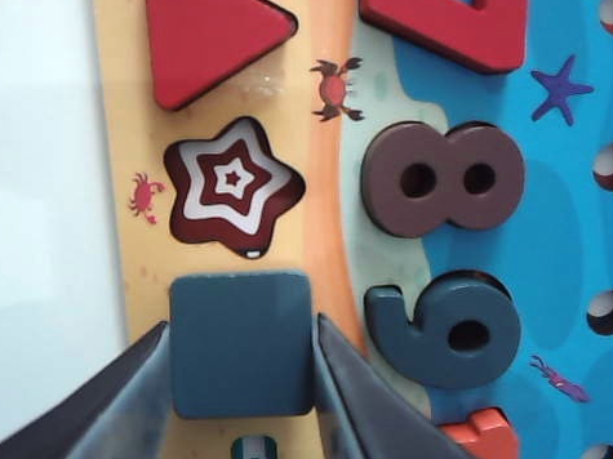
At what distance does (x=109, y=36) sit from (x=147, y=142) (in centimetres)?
2.5

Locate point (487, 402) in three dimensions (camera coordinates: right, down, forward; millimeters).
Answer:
(48, 46, 158)

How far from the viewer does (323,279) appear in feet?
0.482

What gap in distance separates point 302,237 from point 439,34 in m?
0.056

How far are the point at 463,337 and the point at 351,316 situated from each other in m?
0.029

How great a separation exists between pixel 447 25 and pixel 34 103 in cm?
9.4

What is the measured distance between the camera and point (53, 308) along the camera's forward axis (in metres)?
0.141

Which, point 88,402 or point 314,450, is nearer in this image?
point 88,402

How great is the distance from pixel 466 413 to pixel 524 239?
4.8 cm

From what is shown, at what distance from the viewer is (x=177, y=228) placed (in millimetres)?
141

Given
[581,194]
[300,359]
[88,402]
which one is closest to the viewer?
[88,402]

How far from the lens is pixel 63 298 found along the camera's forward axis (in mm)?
142

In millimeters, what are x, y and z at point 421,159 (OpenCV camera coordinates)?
(26, -16, 136)

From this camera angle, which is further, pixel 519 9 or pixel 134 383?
pixel 519 9

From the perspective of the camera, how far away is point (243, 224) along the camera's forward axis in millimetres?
143

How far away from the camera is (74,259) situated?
14.1 cm

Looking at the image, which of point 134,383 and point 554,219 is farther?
point 554,219

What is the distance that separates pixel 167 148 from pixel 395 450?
9.1 cm

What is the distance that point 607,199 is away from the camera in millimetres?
153

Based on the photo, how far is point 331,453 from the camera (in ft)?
0.329

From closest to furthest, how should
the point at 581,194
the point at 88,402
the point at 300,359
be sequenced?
the point at 88,402
the point at 300,359
the point at 581,194

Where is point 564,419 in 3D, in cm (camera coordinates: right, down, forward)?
(7.0, 5.2, 16.4)

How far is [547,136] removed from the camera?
14.6cm
